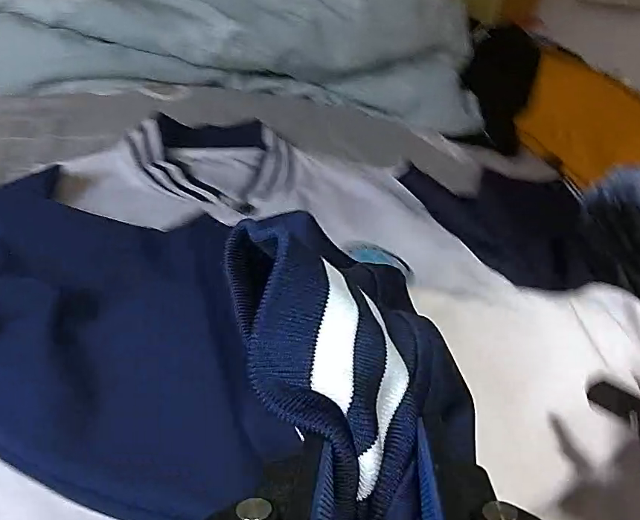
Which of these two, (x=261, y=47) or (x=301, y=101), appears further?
(x=301, y=101)

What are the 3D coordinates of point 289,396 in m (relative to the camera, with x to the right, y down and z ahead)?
(-0.007, 0.030, 0.097)

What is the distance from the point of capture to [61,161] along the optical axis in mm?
399

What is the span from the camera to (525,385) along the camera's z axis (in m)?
0.269

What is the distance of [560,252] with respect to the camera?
43.6 centimetres

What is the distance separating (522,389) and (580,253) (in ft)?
0.759

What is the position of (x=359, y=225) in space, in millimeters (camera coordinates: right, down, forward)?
(35, -31, 416)

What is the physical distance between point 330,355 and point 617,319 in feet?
1.125

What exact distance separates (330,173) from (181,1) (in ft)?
1.141

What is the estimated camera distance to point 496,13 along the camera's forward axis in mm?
1164

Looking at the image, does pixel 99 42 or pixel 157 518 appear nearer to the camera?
pixel 157 518

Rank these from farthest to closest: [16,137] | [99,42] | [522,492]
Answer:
[99,42] > [16,137] > [522,492]

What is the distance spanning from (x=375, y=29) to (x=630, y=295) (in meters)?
0.526

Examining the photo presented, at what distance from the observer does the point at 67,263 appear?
0.245m

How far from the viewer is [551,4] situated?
1084mm

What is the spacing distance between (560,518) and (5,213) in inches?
15.99

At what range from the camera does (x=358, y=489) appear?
9.3 cm

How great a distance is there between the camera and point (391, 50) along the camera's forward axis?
2.225ft

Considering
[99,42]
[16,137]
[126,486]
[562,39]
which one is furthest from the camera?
[562,39]

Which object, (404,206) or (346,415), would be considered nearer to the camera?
(346,415)

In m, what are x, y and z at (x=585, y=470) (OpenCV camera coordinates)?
(0.165, 0.130, 0.228)

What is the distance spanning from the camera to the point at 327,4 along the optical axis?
2.018ft

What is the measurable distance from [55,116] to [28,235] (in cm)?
29.1
